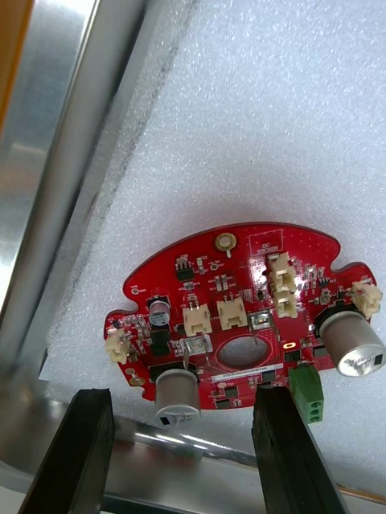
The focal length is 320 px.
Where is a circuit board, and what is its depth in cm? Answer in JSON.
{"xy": [209, 291], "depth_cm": 9.8}
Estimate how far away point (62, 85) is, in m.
0.07
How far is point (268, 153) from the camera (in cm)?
9.3
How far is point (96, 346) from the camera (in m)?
0.12
